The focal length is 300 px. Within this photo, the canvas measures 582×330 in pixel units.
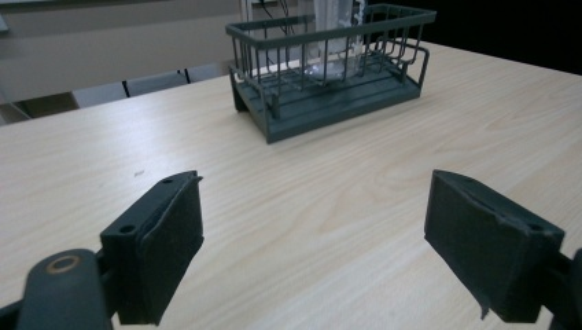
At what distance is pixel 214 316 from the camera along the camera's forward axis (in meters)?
0.173

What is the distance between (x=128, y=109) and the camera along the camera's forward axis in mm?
401

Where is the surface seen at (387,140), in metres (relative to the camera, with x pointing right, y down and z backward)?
(0.107, -0.027, -0.329)

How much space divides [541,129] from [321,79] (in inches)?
10.30

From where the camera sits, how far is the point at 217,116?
0.381 meters

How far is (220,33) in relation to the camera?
5.119 ft

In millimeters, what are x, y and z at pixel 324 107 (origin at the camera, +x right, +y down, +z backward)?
(39, -67, -350)

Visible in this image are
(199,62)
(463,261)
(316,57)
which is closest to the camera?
(463,261)

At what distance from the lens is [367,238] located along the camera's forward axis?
8.60 inches

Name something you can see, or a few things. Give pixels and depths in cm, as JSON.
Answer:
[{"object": "cup", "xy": [335, 17], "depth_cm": 29.3}]

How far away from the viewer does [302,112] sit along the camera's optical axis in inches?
13.39

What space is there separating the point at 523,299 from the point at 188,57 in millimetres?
1701

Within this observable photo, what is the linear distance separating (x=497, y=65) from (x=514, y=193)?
1.288ft

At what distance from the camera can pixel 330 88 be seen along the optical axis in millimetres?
373

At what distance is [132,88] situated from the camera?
6.903 ft

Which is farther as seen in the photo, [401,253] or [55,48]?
[55,48]

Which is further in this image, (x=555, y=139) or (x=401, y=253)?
(x=555, y=139)
